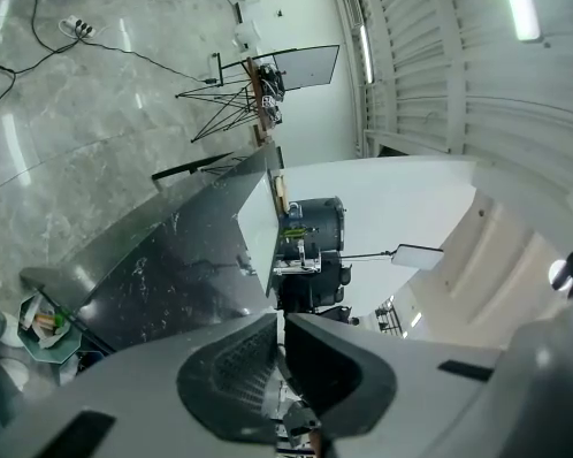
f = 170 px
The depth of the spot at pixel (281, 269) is 2.4 feet.
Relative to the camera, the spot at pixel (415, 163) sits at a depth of 4.3 feet.
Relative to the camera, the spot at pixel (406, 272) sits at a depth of 10.0 feet.
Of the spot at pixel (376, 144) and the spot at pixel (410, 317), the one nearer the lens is the spot at pixel (376, 144).
